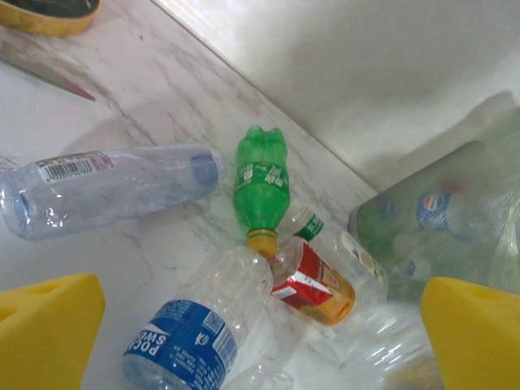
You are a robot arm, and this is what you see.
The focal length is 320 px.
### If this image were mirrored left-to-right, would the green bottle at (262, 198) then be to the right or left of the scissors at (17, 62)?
left

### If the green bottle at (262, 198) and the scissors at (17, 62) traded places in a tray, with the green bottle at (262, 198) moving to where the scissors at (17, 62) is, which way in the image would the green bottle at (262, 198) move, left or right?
left

